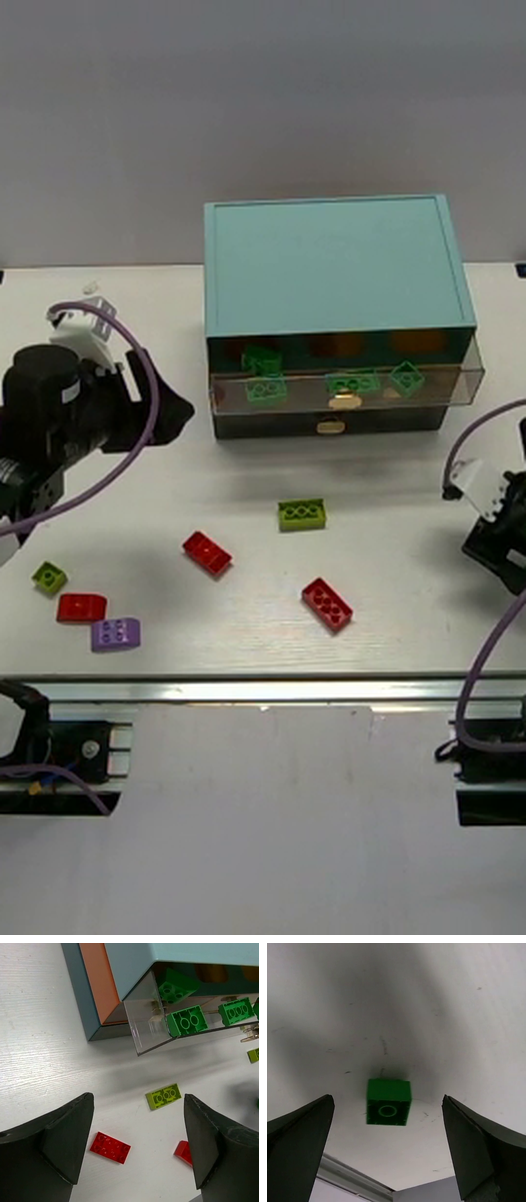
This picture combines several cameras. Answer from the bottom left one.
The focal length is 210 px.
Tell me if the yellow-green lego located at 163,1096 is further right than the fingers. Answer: Yes.
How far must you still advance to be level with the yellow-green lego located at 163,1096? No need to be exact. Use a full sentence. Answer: Along where the gripper points, the separation between its tips and the yellow-green lego located at 163,1096 is 14 cm.
